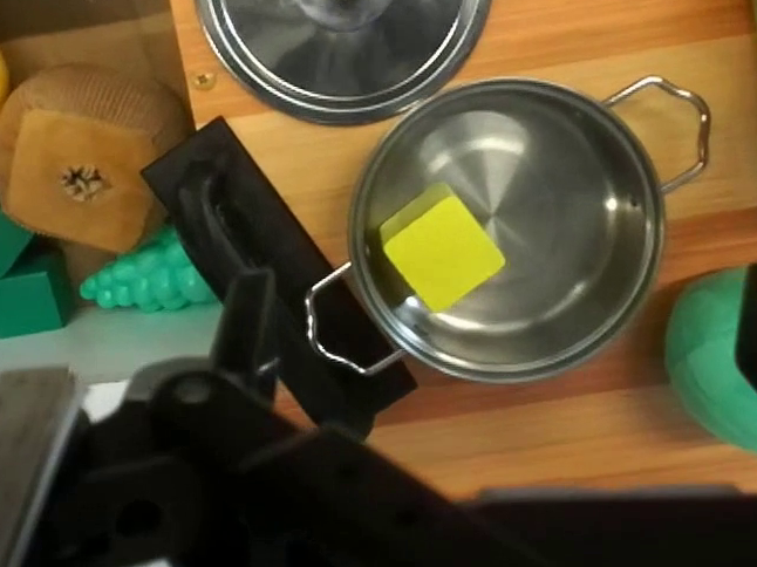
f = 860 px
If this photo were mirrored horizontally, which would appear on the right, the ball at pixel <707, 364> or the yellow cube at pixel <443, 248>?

the yellow cube

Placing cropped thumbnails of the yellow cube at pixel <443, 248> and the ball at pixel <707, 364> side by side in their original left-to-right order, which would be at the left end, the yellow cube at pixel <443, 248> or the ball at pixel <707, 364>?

the yellow cube

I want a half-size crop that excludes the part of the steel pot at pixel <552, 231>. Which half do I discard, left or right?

right

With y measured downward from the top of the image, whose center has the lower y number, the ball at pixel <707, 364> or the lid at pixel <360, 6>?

the lid

